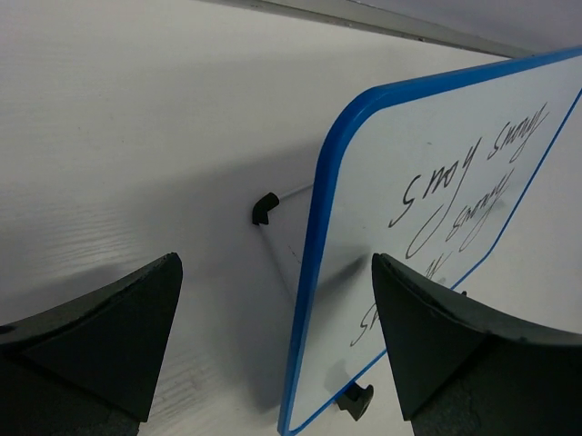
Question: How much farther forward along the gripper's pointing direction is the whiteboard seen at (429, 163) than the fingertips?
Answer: approximately 1.2 inches

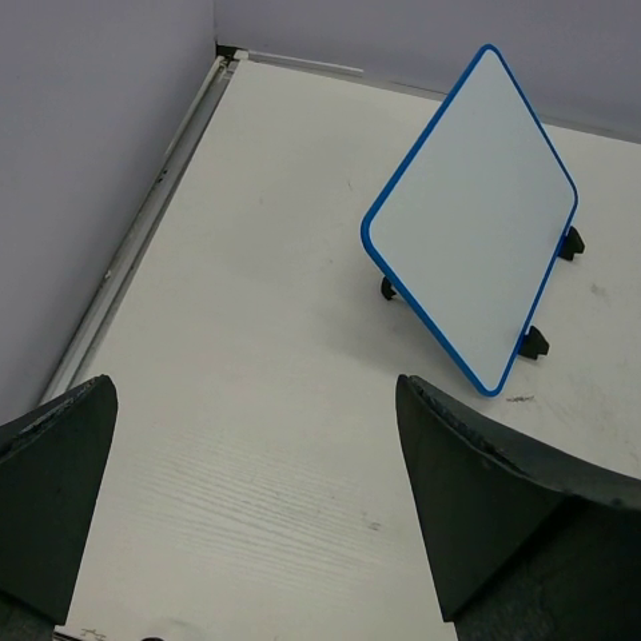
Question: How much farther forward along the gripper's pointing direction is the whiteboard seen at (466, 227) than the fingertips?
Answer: approximately 11.3 inches

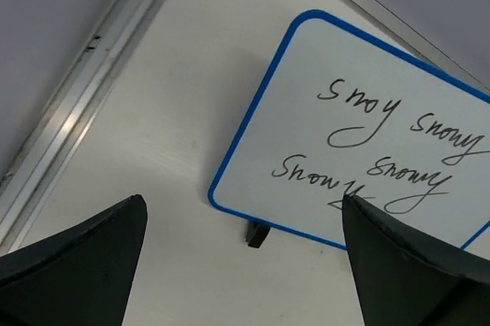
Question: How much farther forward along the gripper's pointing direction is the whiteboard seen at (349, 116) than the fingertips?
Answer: approximately 5.9 inches

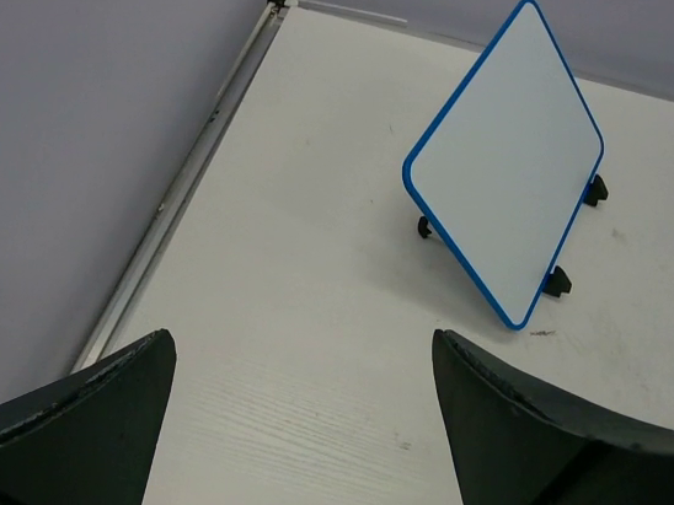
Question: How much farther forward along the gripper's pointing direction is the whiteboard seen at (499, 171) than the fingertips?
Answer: approximately 11.6 inches

